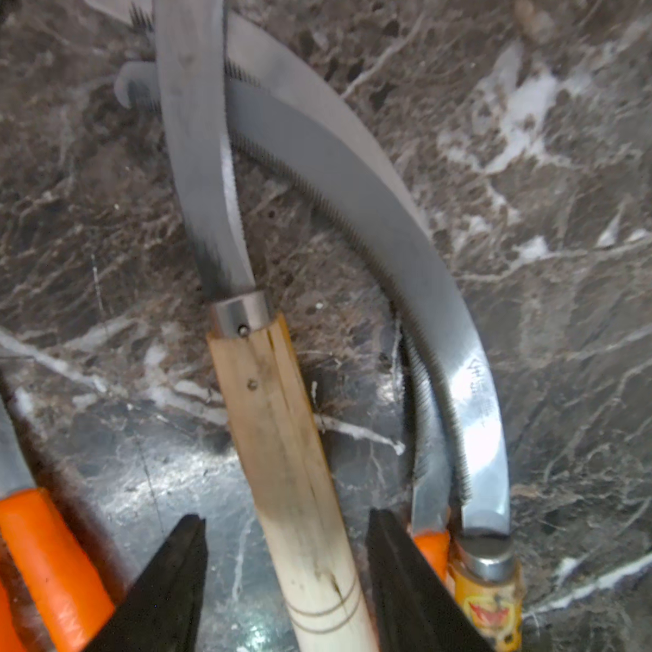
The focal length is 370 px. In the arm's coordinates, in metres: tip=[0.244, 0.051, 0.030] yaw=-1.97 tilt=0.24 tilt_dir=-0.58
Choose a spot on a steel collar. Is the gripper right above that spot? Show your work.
Steel collar: pixel (243, 315)
Spot straight below the gripper: (289, 525)
Gap right in the image ≈ -0.012 m
Gap up in the image ≈ 0.051 m
Image right, in the arm's axes = (cos(yaw), sin(yaw)) = (cos(-1.97), sin(-1.97)) = (-0.389, -0.921)
Image up, in the arm's axes = (-sin(yaw), cos(yaw)) = (0.921, -0.389)
Move = gap right · image right + gap up · image up = -0.012 · (-0.389, -0.921) + 0.051 · (0.921, -0.389) = (0.052, -0.009) m
New position = tip + move = (0.244, 0.051) + (0.052, -0.009) = (0.296, 0.042) m
Length of the move = √(0.052² + (-0.009)²) = 0.053 m
Lined up (within 0.02 m)? 0.053 ≥ 0.02, so no
